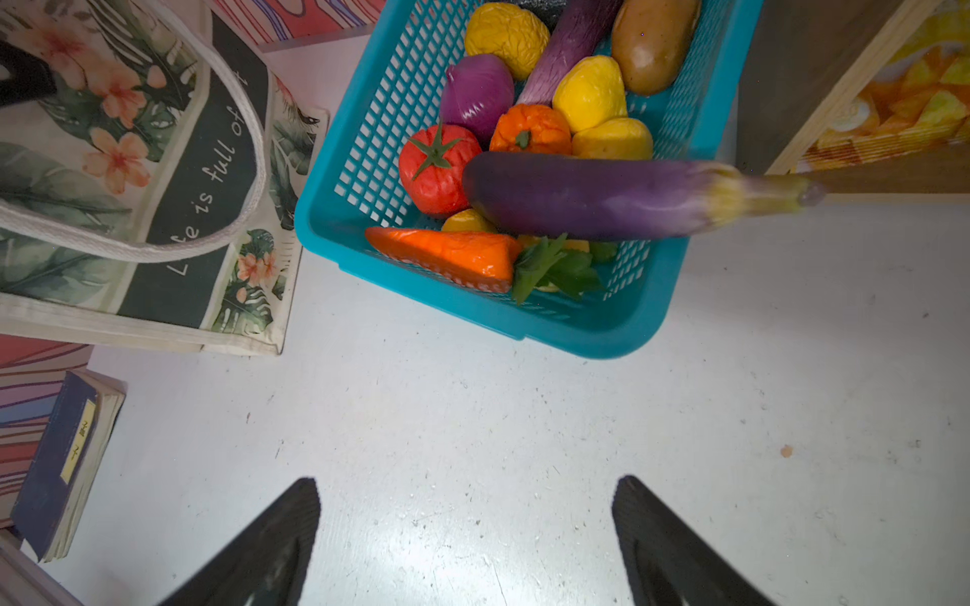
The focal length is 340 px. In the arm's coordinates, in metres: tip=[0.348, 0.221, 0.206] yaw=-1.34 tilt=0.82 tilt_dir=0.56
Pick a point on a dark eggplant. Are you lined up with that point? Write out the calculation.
Dark eggplant: pixel (577, 197)
Going straight down, the gripper lands at: (542, 439)
Error right in the image ≈ 0.041 m
Error up in the image ≈ 0.122 m
Image right, in the arm's axes = (cos(yaw), sin(yaw)) = (cos(-1.34), sin(-1.34)) = (0.229, -0.973)
Image up, in the arm's axes = (-sin(yaw), cos(yaw)) = (0.973, 0.229)
Move = error right · image right + error up · image up = 0.041 · (0.229, -0.973) + 0.122 · (0.973, 0.229) = (0.128, -0.012) m
Goal = tip + move = (0.348, 0.221) + (0.128, -0.012) = (0.476, 0.209) m
Length of the move = √(0.128² + (-0.012)²) = 0.129 m
Lined up (within 0.02 m)? 0.129 ≥ 0.02, so no
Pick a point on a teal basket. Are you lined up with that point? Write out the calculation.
Teal basket: pixel (577, 336)
Going straight down, the gripper lands at: (542, 439)
Error right in the image ≈ 0.034 m
Error up in the image ≈ 0.055 m
Image right, in the arm's axes = (cos(yaw), sin(yaw)) = (cos(-1.34), sin(-1.34)) = (0.229, -0.973)
Image up, in the arm's axes = (-sin(yaw), cos(yaw)) = (0.973, 0.229)
Move = error right · image right + error up · image up = 0.034 · (0.229, -0.973) + 0.055 · (0.973, 0.229) = (0.061, -0.020) m
Goal = tip + move = (0.348, 0.221) + (0.061, -0.020) = (0.409, 0.201) m
Length of the move = √(0.061² + (-0.020)²) = 0.064 m
Lined up (within 0.02 m)? 0.064 ≥ 0.02, so no
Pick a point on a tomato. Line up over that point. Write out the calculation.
Tomato: pixel (436, 168)
Going straight down, the gripper lands at: (542, 439)
Error right in the image ≈ -0.065 m
Error up in the image ≈ 0.203 m
Image right, in the arm's axes = (cos(yaw), sin(yaw)) = (cos(-1.34), sin(-1.34)) = (0.229, -0.973)
Image up, in the arm's axes = (-sin(yaw), cos(yaw)) = (0.973, 0.229)
Move = error right · image right + error up · image up = -0.065 · (0.229, -0.973) + 0.203 · (0.973, 0.229) = (0.183, 0.110) m
Goal = tip + move = (0.348, 0.221) + (0.183, 0.110) = (0.531, 0.331) m
Length of the move = √(0.183² + 0.110²) = 0.214 m
Lined up before moving (within 0.02 m)? 0.214 ≥ 0.02, so no
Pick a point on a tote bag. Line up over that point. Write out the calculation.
Tote bag: pixel (105, 220)
Going straight down, the gripper lands at: (542, 439)
Error right in the image ≈ -0.276 m
Error up in the image ≈ 0.145 m
Image right, in the arm's axes = (cos(yaw), sin(yaw)) = (cos(-1.34), sin(-1.34)) = (0.229, -0.973)
Image up, in the arm's axes = (-sin(yaw), cos(yaw)) = (0.973, 0.229)
Move = error right · image right + error up · image up = -0.276 · (0.229, -0.973) + 0.145 · (0.973, 0.229) = (0.078, 0.302) m
Goal = tip + move = (0.348, 0.221) + (0.078, 0.302) = (0.426, 0.523) m
Length of the move = √(0.078² + 0.302²) = 0.312 m
Lined up before moving (within 0.02 m)? 0.312 ≥ 0.02, so no
